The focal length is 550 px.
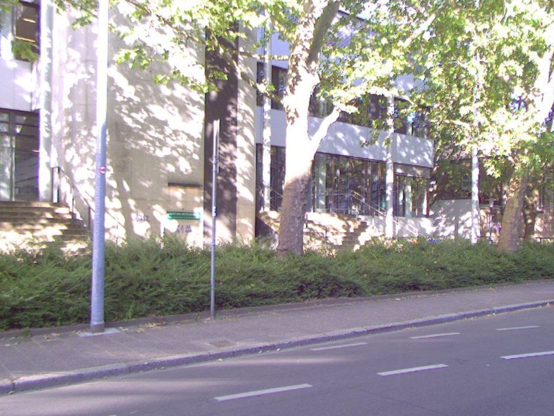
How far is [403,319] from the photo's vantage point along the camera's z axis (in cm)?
959

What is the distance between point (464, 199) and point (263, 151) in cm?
2641

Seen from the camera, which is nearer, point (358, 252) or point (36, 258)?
point (36, 258)

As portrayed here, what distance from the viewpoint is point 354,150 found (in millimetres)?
30188

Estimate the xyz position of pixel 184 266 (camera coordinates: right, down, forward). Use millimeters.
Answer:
(-1679, 1021, 10009)

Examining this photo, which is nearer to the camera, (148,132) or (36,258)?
(36,258)

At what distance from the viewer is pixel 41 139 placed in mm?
16424

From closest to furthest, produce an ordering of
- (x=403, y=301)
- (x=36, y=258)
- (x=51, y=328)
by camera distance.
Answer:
(x=51, y=328) → (x=36, y=258) → (x=403, y=301)

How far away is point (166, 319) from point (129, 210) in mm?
8905

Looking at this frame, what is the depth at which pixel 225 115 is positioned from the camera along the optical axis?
19287 millimetres

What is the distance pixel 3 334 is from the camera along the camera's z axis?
7354mm

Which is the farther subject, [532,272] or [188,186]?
[188,186]

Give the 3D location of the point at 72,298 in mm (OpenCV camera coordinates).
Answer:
(-3077, 1312, 8291)

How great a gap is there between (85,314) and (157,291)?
131 cm

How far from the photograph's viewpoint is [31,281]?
26.8 feet

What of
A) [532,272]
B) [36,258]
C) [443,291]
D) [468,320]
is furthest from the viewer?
[532,272]

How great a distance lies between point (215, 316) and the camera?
9.27m

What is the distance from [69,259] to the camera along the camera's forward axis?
366 inches

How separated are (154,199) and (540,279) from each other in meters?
12.2

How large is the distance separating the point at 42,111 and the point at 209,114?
206 inches

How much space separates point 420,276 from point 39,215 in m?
10.4

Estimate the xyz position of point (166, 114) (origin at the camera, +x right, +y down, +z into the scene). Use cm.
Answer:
(-356, -287, 1785)

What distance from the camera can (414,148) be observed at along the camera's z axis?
3352cm
